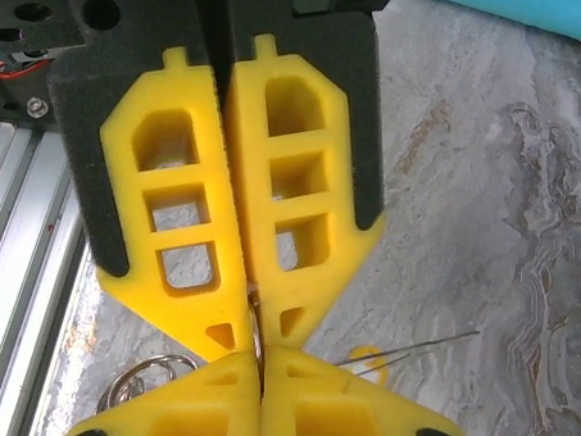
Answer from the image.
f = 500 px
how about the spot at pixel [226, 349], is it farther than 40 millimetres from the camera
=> yes
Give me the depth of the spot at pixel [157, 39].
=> 8.1 centimetres
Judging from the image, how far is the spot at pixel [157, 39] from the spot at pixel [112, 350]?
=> 22.5 centimetres
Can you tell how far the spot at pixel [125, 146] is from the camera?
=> 8.2 centimetres
